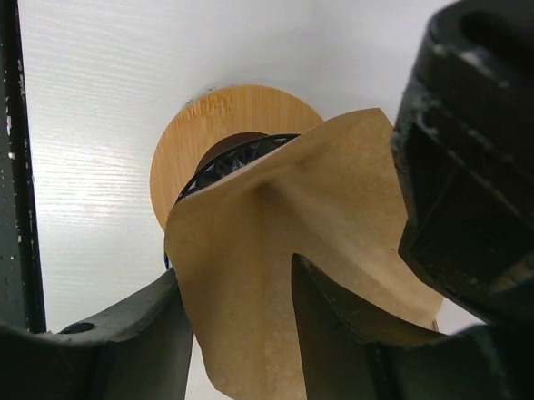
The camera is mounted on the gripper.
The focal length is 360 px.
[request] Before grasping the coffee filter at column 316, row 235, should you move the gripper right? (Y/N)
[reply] Y.
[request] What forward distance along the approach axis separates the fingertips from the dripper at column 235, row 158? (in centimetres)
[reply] 2.1 cm.
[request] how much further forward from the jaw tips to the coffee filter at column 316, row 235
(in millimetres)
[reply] 16 mm.
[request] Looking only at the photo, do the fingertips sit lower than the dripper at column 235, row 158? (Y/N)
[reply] Y.
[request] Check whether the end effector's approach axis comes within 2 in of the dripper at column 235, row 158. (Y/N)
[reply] Y.
